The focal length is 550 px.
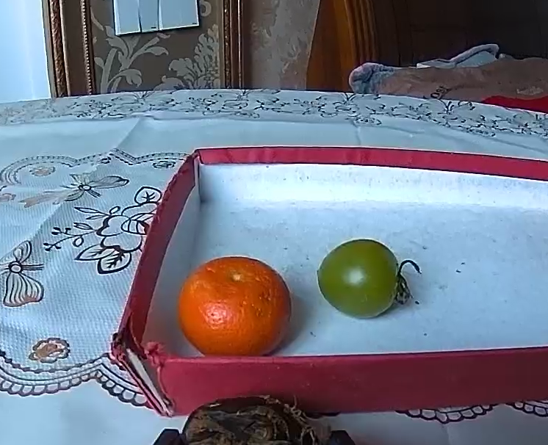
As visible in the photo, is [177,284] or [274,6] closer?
[177,284]

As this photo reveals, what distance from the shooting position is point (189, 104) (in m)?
0.615

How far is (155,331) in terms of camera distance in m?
0.202

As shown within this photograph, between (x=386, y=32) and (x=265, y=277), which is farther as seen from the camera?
(x=386, y=32)

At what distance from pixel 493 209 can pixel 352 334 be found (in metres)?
0.176

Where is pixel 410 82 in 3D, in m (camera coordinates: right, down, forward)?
(0.296, -0.312, 1.156)

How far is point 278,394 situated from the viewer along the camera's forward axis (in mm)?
179

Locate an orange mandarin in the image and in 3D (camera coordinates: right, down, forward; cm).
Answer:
(234, 305), at (-1.4, 3.0, 19.8)

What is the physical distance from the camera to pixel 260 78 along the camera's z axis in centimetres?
126.7

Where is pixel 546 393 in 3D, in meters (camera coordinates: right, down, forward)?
(0.109, 0.064, 0.191)

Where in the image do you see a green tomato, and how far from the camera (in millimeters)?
(358, 277), 229 millimeters

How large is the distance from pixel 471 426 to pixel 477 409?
1.0 cm

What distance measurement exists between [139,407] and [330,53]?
119.7cm

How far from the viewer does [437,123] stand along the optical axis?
0.572m

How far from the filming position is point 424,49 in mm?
1425

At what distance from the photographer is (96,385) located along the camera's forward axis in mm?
200

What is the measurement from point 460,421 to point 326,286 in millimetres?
81

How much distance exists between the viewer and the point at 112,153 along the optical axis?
44.6cm
